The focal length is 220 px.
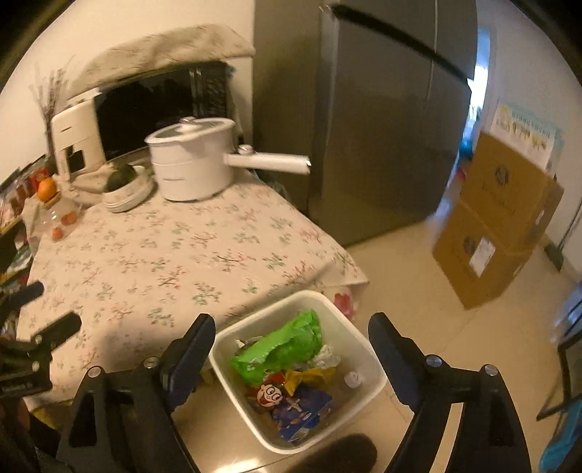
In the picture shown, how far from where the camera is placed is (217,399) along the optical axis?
18.06 inches

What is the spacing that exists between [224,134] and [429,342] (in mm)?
836

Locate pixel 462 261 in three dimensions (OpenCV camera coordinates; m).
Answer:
(0.664, 0.021, 0.693)

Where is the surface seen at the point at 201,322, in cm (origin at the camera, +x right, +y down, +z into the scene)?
(-4.6, 3.4, 10.4)

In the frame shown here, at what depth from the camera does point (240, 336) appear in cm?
35.5

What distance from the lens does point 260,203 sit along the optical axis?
0.519m

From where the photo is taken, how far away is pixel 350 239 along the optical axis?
0.829 metres

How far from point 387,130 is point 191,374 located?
72.2cm

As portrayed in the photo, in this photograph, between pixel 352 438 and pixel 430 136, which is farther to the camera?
pixel 430 136

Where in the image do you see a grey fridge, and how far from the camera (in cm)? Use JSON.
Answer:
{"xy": [382, 127], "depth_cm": 54.1}

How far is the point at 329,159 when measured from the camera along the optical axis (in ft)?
1.776

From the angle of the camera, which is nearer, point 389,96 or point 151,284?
point 151,284

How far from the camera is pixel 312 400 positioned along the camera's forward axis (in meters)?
0.276

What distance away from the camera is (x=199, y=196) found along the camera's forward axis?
511 millimetres

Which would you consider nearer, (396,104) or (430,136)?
(396,104)

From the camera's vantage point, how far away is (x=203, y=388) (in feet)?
1.556

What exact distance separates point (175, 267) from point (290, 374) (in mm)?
272

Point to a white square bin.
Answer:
(367, 349)

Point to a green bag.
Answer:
[284, 346]

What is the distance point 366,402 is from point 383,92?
70.2cm

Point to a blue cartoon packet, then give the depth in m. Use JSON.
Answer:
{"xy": [302, 408], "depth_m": 0.274}
